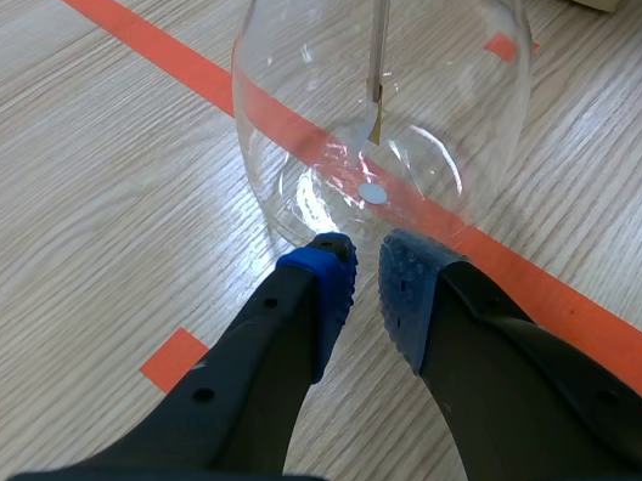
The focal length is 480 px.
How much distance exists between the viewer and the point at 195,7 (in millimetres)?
269

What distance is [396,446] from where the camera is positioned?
14.6cm

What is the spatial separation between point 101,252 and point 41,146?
72 millimetres

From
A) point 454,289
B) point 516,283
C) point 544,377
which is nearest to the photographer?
point 544,377

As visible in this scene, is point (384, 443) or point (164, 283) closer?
point (384, 443)

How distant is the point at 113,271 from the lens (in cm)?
18.4

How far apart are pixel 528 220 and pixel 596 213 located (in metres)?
0.027

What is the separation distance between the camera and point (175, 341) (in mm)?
168

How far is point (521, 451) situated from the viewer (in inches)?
2.97

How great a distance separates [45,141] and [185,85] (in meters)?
0.070

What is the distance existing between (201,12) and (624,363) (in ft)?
0.859

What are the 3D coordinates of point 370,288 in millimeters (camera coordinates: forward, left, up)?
(170, -18, -17)

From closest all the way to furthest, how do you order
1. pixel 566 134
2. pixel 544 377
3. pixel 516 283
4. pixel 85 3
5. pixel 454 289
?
pixel 544 377 → pixel 454 289 → pixel 516 283 → pixel 566 134 → pixel 85 3

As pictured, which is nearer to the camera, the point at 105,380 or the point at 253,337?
the point at 253,337

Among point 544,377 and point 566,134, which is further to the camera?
point 566,134

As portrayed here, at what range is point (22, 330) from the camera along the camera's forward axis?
0.174 meters

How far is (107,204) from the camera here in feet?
0.660

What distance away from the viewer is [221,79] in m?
0.236

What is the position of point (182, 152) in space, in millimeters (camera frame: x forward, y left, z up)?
(213, 61, 39)

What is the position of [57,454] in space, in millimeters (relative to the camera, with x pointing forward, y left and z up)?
(152, 83, -68)

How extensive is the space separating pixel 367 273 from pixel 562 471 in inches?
4.26

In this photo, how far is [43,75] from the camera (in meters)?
0.247

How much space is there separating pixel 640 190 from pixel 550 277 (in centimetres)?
5.9
